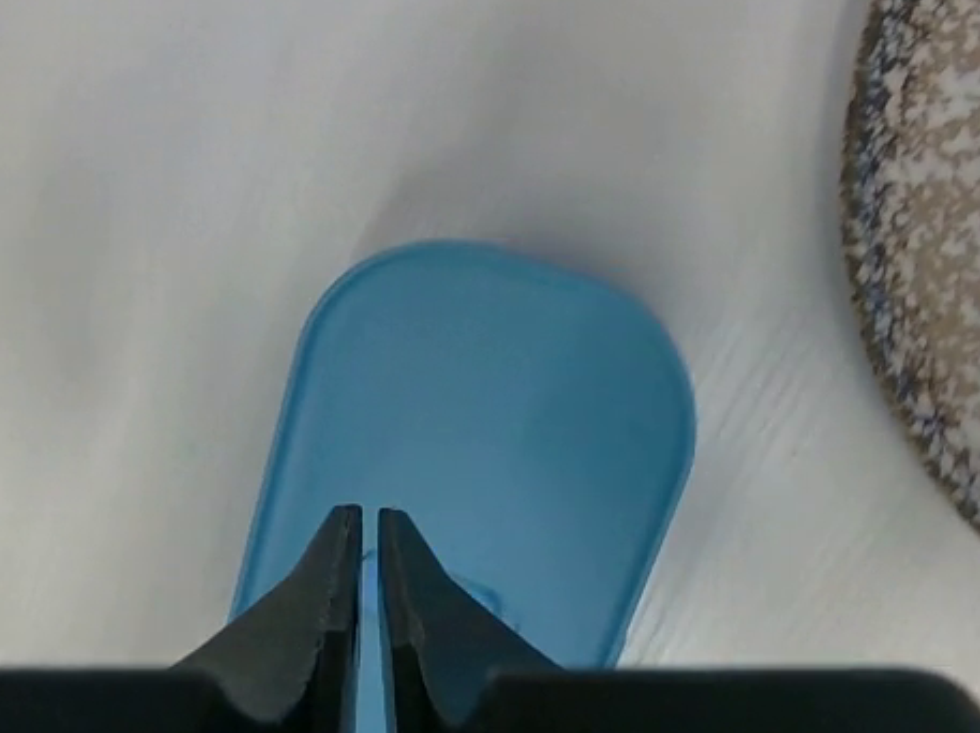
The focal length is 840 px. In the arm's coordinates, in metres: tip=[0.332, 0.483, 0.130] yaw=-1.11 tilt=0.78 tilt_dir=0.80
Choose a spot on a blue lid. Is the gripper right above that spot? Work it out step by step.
Blue lid: at (485, 393)
Going straight down, the gripper lands at: (456, 457)
Offset right in the picture ~ 0.007 m
Offset up in the picture ~ 0.017 m
Picture right, in the arm's axes = (cos(yaw), sin(yaw)) = (cos(-1.11), sin(-1.11)) = (0.445, -0.896)
Picture up, in the arm's axes = (-sin(yaw), cos(yaw)) = (0.896, 0.445)
Move = offset right * picture right + offset up * picture up = 0.007 * (0.445, -0.896) + 0.017 * (0.896, 0.445) = (0.018, 0.001) m
Target = tip + move = (0.332, 0.483) + (0.018, 0.001) = (0.350, 0.484) m
Distance to move = sqrt(0.018**2 + 0.001**2) = 0.018 m
Lined up (within 0.02 m)? 0.018 < 0.02, so yes
